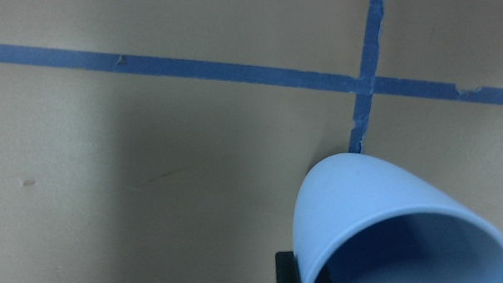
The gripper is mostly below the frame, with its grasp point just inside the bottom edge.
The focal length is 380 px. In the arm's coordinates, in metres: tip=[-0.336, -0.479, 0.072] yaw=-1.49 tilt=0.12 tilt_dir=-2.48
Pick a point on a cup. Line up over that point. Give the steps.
Cup: at (397, 245)
Going straight down, the gripper lands at: (280, 209)
Error right in the picture ≈ 0.062 m
Error up in the picture ≈ -0.012 m
Picture right, in the arm's axes = (cos(yaw), sin(yaw)) = (cos(-1.49), sin(-1.49)) = (0.081, -0.997)
Picture up, in the arm's axes = (-sin(yaw), cos(yaw)) = (0.997, 0.081)
Move = error right * picture right + error up * picture up = 0.062 * (0.081, -0.997) + (-0.012) * (0.997, 0.081) = (-0.007, -0.063) m
Target = tip + move = (-0.336, -0.479) + (-0.007, -0.063) = (-0.343, -0.542) m
Distance to move = sqrt((-0.007)^2 + (-0.063)^2) = 0.063 m
Lined up to begin with (within 0.02 m)? 0.063 >= 0.02, so no
